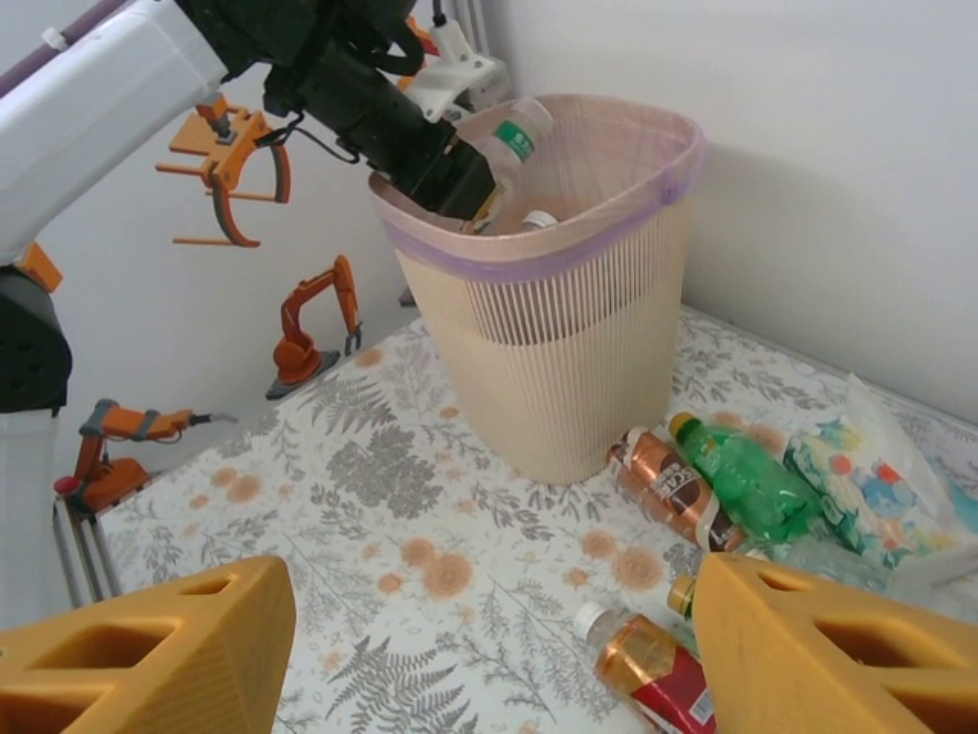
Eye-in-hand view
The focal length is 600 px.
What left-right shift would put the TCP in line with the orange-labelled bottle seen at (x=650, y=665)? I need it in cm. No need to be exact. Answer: right by 11
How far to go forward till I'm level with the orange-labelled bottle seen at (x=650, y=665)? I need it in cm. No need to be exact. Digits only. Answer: 21
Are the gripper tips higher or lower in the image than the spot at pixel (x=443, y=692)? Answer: higher
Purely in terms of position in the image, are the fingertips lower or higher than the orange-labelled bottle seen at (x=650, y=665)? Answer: higher
